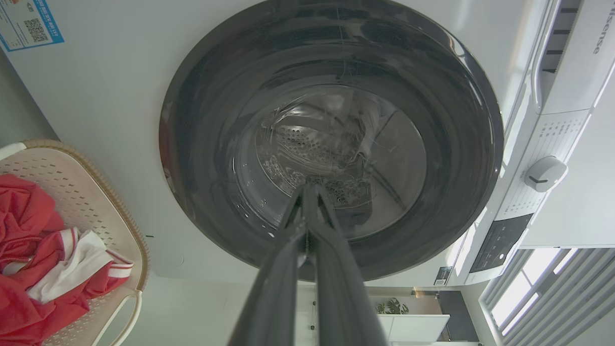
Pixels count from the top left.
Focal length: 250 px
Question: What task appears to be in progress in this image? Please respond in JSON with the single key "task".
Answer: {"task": "doing laundry with a front-loading washing machine"}

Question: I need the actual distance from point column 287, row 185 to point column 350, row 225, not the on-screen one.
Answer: approx. 0.145 meters

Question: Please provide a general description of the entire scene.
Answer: The view is tilted and shows the front of a white front-loading appliance with a dark round door, a control dial and a small display panel. A light-coloured perforated basket holding red and white fabric is at the left, and a dark gripper extends in from the bottom edge. A window with slatted blinds and part of the room are visible at the lower right.

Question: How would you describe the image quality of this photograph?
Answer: The image looks hazy and low in contrast, and the nearest part of the gripper is blurred.

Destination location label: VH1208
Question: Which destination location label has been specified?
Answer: The specified destination location label is VH1208.

